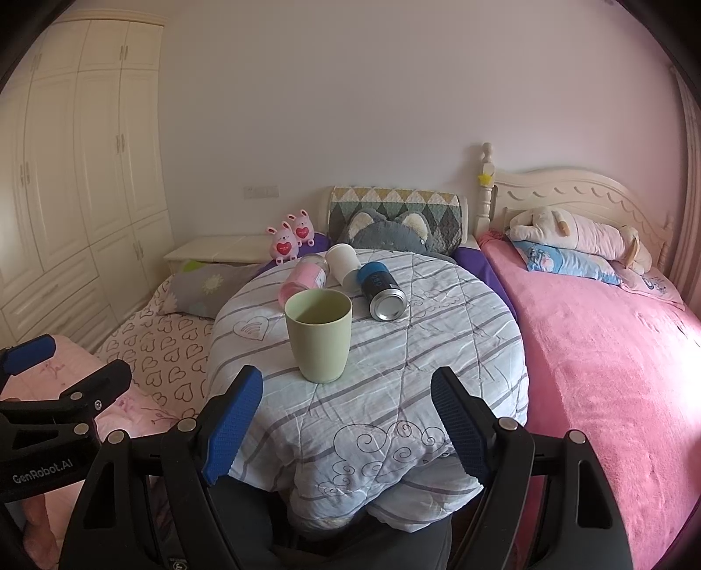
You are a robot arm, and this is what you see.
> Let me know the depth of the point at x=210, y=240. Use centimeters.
175.5 cm from the camera.
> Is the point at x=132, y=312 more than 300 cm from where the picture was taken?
no
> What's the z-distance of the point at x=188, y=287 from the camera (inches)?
Roughly 49.0 in.
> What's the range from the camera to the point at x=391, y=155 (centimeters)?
That's 128.5 cm.
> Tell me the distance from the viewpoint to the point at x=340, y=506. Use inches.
Maybe 11.7 in.
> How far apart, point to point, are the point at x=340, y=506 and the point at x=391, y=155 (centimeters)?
I'd say 146.8 cm.
